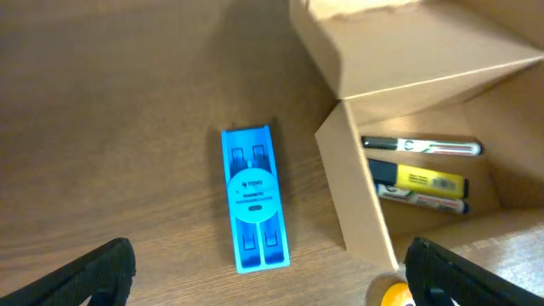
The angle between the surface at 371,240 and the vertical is 0 deg.
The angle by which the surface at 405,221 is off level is 0 deg.
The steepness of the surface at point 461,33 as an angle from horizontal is 30 deg.
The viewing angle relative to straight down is 12 deg.
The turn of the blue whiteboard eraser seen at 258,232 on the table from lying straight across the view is 82 deg.
